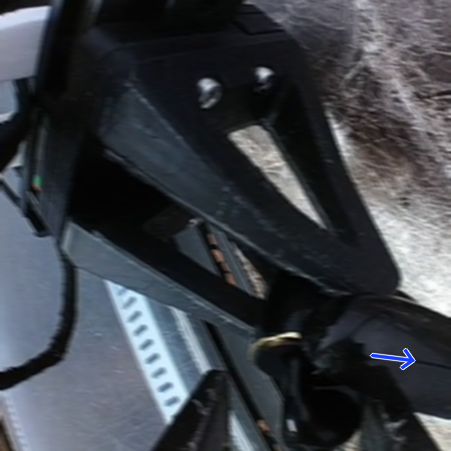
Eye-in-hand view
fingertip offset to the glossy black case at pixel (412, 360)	0.023 meters right, 0.017 meters up, 0.006 meters back
